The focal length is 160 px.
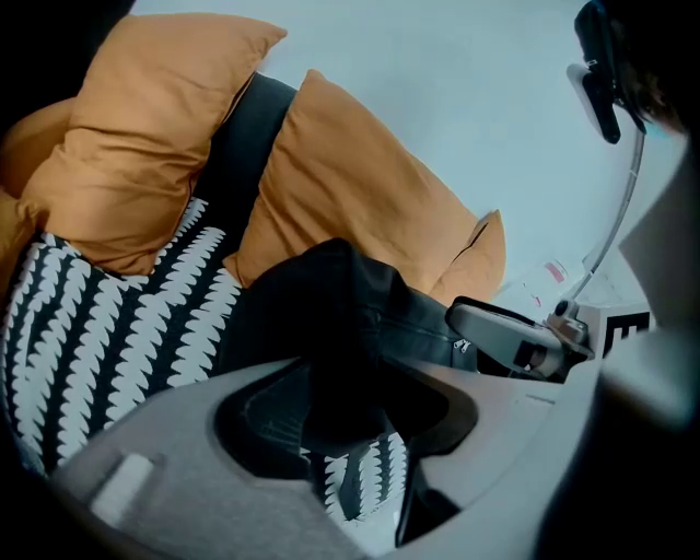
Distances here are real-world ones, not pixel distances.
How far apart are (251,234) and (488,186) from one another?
0.72 meters

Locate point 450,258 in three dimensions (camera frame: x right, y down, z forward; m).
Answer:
(0.269, -0.051, 0.399)

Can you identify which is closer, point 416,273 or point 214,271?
point 214,271

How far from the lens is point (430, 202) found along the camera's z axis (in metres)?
0.26

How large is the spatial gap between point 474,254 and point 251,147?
0.69 metres

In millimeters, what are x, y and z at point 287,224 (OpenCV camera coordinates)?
(-93, -79, 231)

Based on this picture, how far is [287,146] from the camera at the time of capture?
0.614 feet

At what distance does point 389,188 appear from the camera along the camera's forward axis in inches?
9.12

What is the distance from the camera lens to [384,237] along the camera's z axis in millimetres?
275

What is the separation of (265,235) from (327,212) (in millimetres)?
101

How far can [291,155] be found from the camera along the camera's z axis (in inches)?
7.58

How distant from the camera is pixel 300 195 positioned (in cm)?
21.6

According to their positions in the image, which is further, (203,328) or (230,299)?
(230,299)

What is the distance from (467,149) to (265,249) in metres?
0.58

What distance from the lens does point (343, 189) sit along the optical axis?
0.720 feet

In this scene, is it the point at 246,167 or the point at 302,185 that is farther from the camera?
the point at 246,167

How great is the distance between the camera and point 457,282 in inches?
19.86
